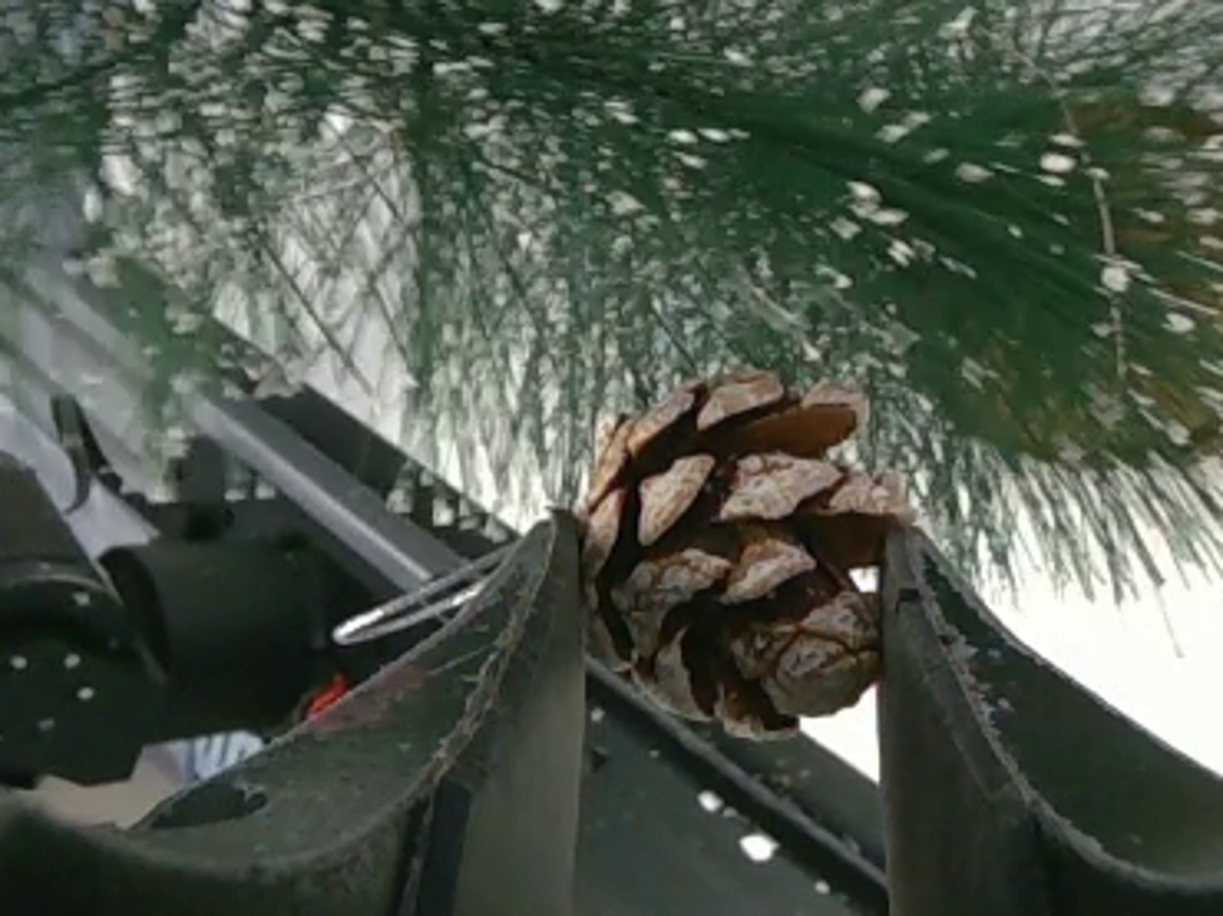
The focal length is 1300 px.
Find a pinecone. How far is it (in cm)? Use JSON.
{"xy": [728, 534], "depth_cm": 13.7}
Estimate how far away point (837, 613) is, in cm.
13.5
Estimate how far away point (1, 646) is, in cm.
32.7
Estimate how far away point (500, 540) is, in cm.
39.3
